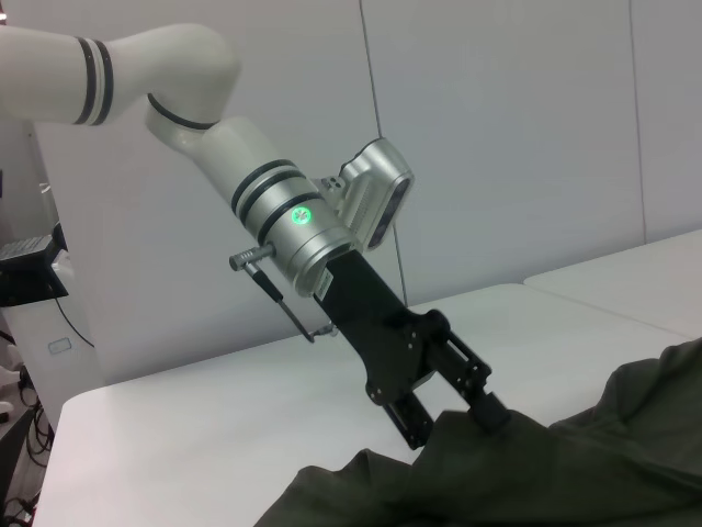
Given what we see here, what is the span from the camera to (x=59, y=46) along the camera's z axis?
1.384 ft

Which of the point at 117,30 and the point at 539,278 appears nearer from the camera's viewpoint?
the point at 117,30

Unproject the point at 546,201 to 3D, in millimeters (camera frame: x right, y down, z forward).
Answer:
(265, -90, 935)

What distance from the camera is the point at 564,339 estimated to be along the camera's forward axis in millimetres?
678

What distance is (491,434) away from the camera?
0.41 meters

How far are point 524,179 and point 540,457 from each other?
570mm

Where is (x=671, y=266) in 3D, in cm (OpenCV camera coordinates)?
(40.2, 0.1, 86.0)

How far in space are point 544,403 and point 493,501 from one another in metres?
0.17

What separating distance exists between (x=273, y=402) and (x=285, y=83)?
37.7cm

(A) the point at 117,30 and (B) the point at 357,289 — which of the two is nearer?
(B) the point at 357,289

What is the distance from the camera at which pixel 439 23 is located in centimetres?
83.5

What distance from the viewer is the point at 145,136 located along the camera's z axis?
756 mm

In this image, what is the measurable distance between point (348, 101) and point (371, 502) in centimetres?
53.4

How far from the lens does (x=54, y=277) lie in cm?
156.1

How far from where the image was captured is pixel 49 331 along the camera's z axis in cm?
156.6

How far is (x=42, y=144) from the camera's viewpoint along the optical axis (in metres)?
0.73

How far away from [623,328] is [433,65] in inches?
15.64

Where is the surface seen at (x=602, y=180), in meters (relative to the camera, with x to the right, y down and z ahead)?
(0.351, -0.122, 0.958)

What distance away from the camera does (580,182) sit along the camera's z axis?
94.7cm

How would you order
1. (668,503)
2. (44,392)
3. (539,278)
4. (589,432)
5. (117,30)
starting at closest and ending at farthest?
(668,503)
(589,432)
(117,30)
(539,278)
(44,392)

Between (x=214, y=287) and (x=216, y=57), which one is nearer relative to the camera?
(x=216, y=57)

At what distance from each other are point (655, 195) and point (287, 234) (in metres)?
0.72

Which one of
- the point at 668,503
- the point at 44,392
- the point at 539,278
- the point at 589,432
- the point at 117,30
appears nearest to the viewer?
the point at 668,503
